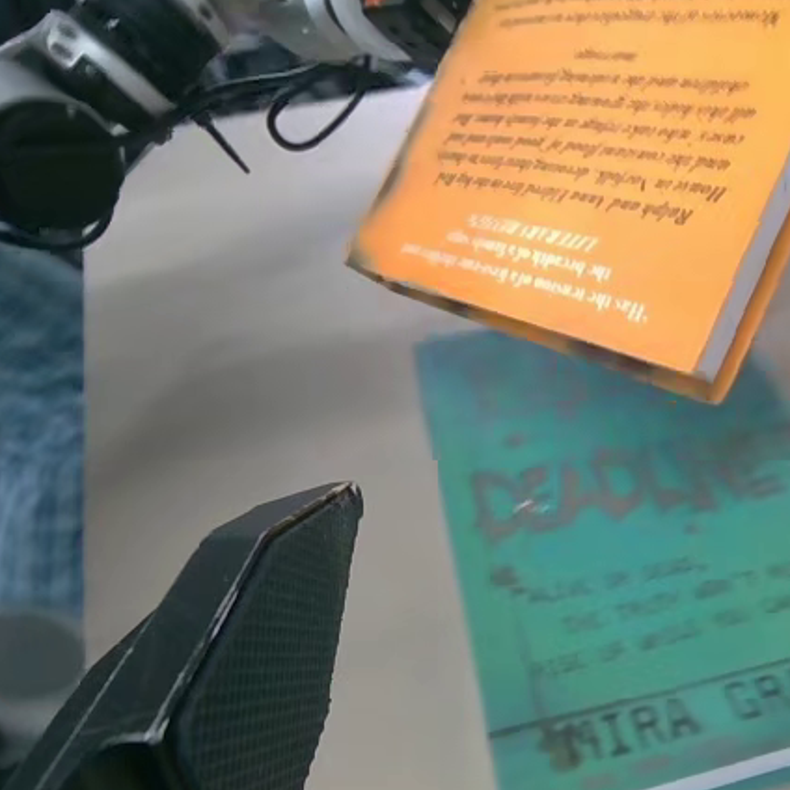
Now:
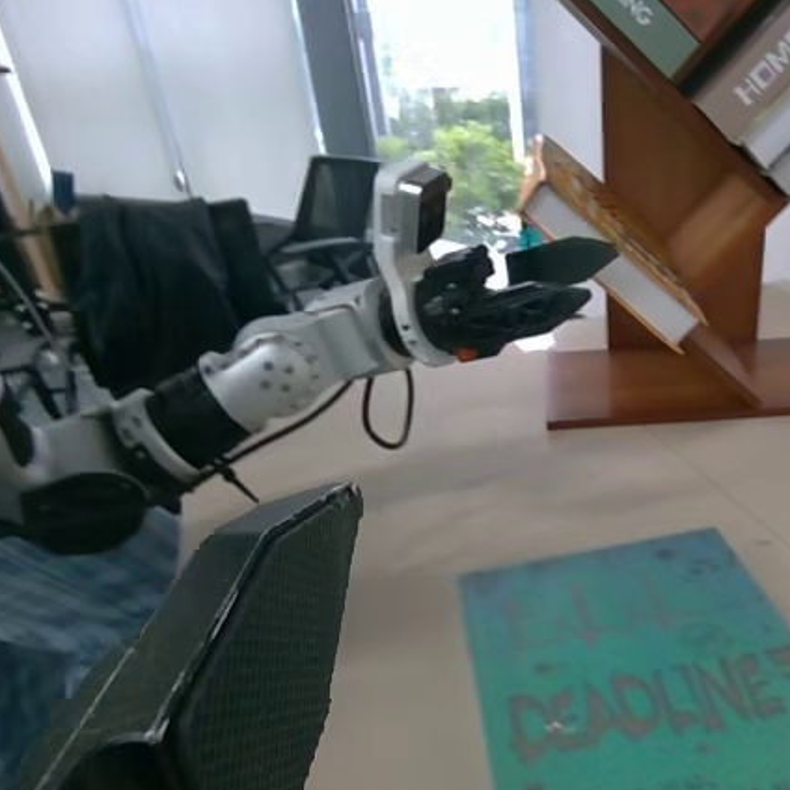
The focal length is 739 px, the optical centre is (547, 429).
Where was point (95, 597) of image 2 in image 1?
[9, 370]
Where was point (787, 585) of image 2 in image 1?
[782, 362]
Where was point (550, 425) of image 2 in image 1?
hidden
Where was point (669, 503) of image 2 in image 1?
hidden
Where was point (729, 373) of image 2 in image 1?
hidden
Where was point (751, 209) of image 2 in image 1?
out of view
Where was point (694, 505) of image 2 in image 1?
hidden
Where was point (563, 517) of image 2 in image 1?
hidden
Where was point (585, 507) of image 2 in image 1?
hidden
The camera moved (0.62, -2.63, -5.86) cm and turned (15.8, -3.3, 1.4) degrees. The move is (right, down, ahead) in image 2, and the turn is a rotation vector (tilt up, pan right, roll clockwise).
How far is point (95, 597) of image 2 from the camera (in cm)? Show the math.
In image 1: (9, 370)
Lens distortion: too large to triangulate
Depth by eye ≈ 72.3 cm
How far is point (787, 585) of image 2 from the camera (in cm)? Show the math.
In image 1: (782, 362)
Lens distortion: small
Without the rotation = (782, 362) rotated by (-15.8, 3.3, -1.4) degrees = (834, 562)
Parallax in x = 834 − 787 = 47 px
Pixels from centre = 834 − 547 = 287 px
Depth = (focal length × move right − pixels from centre × move ahead) / parallax = (739 × 0.62 − 287 × (-5.86)) / 47 = (458.18 − (-1681.82)) / 47 = 2140 / 47 = 45.5 cm
